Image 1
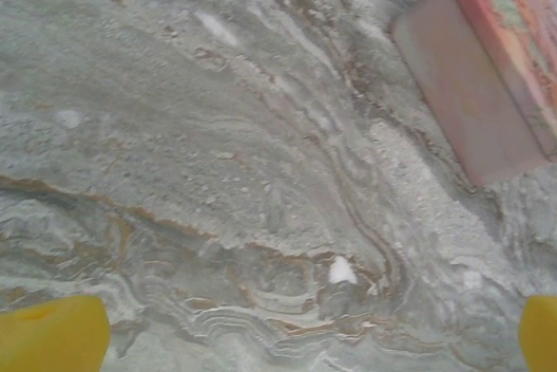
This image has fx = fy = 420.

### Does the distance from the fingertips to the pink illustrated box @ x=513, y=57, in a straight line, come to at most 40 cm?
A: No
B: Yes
B

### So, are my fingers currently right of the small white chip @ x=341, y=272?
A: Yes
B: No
B

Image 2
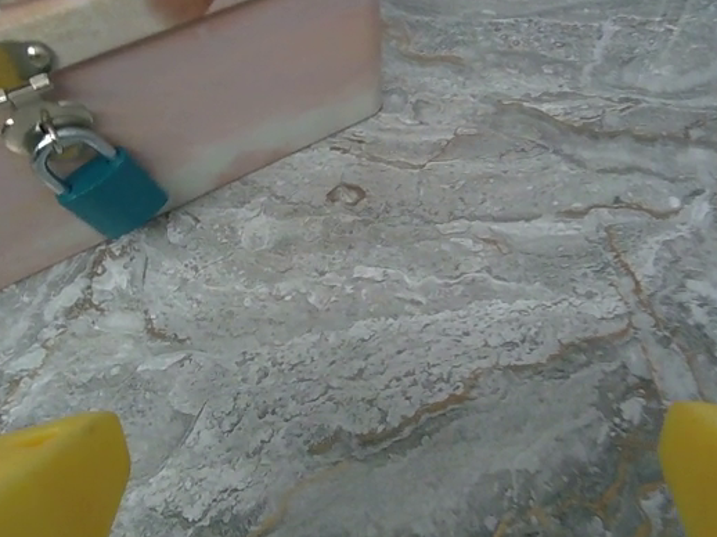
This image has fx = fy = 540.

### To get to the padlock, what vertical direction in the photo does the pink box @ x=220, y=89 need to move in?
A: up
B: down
B

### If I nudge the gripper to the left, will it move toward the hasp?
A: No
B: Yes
B

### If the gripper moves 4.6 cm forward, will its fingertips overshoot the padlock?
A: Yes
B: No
B

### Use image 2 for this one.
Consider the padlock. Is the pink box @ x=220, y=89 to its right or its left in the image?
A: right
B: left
A

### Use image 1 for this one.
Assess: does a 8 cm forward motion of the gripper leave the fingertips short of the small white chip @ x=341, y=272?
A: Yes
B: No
A

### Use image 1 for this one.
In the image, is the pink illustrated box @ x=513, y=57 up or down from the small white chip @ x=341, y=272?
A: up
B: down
A

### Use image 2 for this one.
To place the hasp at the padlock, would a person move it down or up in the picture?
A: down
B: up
A

